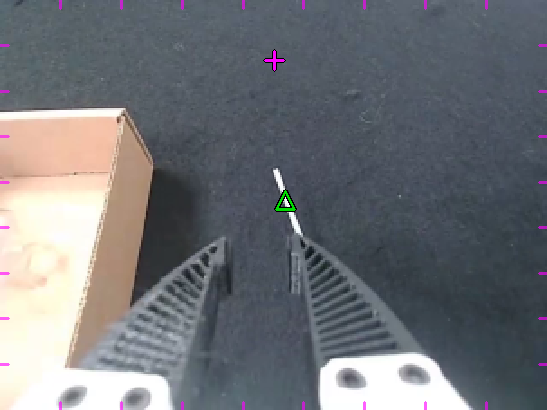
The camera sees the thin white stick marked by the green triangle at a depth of 229 mm.
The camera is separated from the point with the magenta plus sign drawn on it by 290 mm.
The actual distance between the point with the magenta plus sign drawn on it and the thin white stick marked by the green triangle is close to 122 mm.
